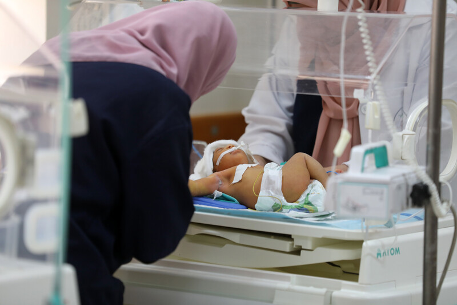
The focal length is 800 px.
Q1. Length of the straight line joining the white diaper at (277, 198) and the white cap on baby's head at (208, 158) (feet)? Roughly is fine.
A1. Between the white diaper at (277, 198) and the white cap on baby's head at (208, 158), the distance is 1 foot.

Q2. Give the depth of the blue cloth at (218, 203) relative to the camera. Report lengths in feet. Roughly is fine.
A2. The camera sees the blue cloth at (218, 203) at a depth of 7 feet.

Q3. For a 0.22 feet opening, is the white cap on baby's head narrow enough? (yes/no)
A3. no

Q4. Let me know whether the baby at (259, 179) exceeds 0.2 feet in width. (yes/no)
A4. yes

